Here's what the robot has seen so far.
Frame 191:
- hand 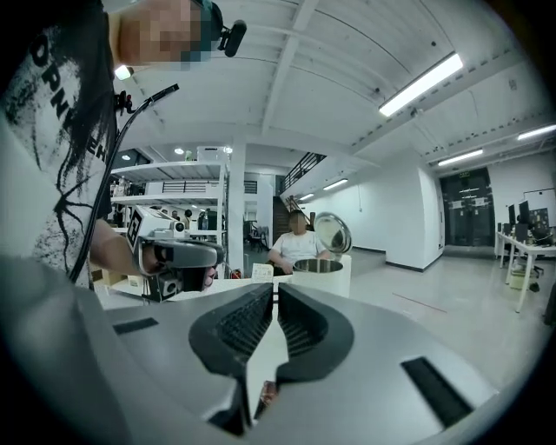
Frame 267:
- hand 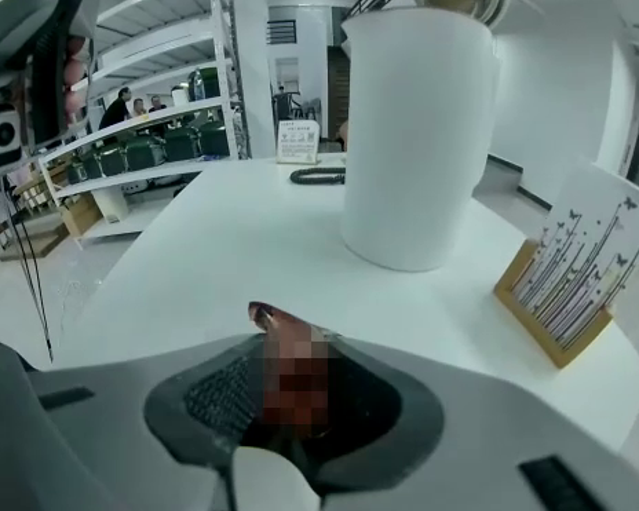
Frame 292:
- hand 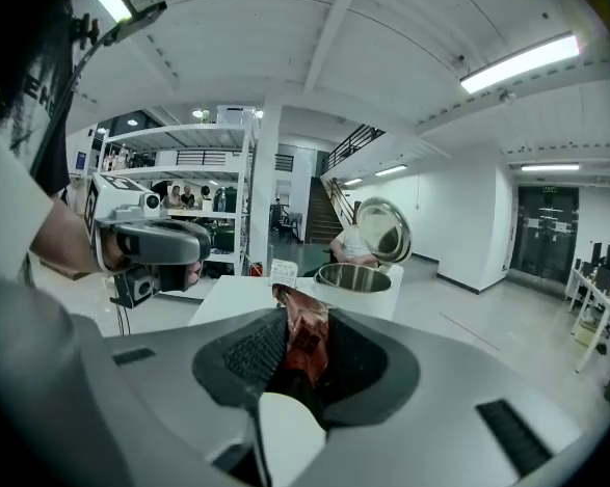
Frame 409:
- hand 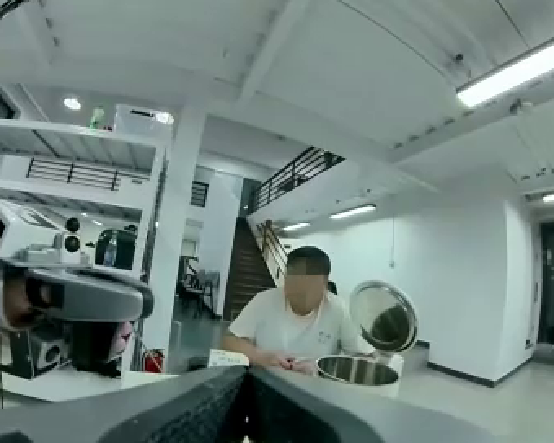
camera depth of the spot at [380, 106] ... 2.38 m.
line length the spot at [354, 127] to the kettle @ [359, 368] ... 2.91 m.
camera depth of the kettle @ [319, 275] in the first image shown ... 0.26 m.
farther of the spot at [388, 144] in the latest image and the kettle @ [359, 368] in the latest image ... The spot at [388, 144] in the latest image.
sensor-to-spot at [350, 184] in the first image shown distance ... 4.14 m.
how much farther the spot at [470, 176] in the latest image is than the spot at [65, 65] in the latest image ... 1.47 m.
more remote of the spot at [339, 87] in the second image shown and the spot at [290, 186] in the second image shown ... The spot at [339, 87] in the second image shown.
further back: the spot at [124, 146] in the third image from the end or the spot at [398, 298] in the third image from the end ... The spot at [124, 146] in the third image from the end.
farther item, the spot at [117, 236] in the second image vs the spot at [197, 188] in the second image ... The spot at [117, 236] in the second image.
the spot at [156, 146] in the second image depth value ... 1.21 m.
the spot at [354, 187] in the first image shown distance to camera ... 4.01 m.
